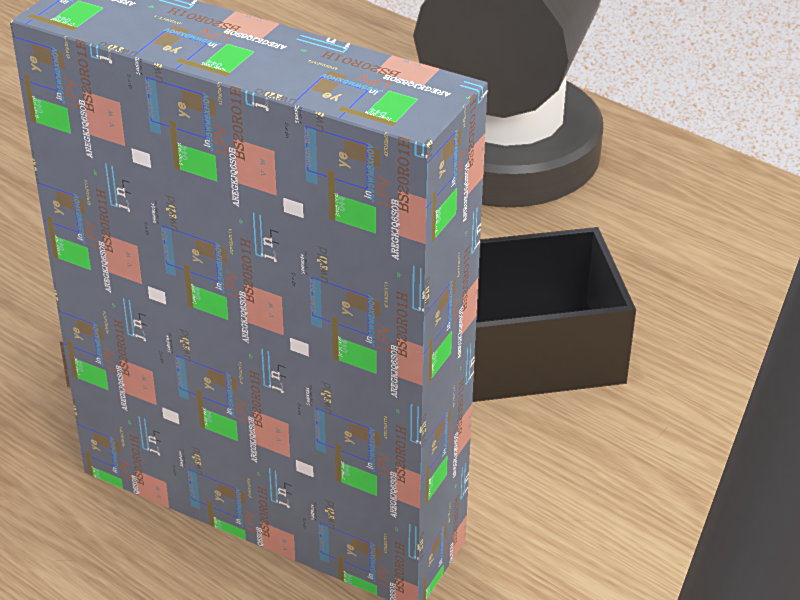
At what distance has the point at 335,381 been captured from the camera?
76.2cm

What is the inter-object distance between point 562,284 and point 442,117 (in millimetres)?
366

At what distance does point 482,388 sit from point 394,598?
6.45 inches

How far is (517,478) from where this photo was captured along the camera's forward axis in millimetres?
912

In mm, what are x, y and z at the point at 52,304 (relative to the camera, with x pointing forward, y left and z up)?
(1029, 222, -3)

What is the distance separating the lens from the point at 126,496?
899 mm

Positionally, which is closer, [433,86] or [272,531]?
[433,86]

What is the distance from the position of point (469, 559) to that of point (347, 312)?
19.9 cm

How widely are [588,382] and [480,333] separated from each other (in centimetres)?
8.4

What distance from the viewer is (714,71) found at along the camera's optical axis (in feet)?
8.65

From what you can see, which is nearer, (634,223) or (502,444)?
(502,444)

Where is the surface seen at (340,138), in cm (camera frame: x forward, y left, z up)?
(67.2, 2.5, 6.7)

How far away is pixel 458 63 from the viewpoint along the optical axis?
1.06 m

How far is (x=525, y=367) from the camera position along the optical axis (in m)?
0.95

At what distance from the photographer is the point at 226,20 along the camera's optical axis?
28.70 inches

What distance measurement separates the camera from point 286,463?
81.7cm

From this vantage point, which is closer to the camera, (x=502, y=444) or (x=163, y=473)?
(x=163, y=473)
